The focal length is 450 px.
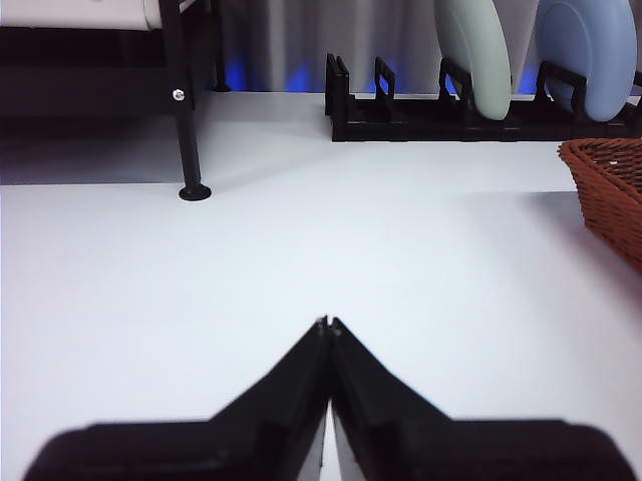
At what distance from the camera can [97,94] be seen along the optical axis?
345 millimetres

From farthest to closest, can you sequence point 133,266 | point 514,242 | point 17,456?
1. point 514,242
2. point 133,266
3. point 17,456

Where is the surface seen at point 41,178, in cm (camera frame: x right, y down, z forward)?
(-27.2, -5.9, 43.4)

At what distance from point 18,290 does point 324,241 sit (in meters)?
0.213

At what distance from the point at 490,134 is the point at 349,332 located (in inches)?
20.15

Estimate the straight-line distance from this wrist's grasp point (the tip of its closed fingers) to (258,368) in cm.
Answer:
13.5

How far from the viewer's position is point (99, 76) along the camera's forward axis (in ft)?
1.111

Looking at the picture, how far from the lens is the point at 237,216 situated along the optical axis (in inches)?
15.33

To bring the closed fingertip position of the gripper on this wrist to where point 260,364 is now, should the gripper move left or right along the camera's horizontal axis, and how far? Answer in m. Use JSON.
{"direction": "left", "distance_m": 0.038}

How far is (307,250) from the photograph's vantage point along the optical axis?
0.353 metres

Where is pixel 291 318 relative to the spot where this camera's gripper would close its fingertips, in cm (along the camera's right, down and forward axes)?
(-2.3, 2.2, 15.5)

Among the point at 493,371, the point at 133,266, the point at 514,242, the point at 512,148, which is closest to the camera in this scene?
the point at 493,371

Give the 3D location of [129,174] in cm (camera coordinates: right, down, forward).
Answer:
(-19.5, -6.5, 44.8)

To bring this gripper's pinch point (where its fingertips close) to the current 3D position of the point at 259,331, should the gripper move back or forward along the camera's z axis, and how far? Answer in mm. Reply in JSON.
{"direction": "forward", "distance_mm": 145}

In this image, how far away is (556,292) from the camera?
32.2 centimetres

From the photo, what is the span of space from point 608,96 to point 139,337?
558 mm

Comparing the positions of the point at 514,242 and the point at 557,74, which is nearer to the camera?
the point at 514,242

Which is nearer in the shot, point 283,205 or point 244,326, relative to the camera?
point 244,326

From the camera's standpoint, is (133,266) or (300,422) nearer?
(300,422)

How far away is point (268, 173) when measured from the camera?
1.525 feet

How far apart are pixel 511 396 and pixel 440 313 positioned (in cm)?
6.9

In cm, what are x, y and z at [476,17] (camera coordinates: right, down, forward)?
(15.5, -23.4, 47.8)

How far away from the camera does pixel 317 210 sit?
40.6cm

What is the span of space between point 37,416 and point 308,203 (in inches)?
10.19

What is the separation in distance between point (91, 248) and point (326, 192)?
8.06 inches

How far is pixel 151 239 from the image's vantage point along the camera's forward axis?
0.356 m

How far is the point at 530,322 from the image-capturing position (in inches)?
11.59
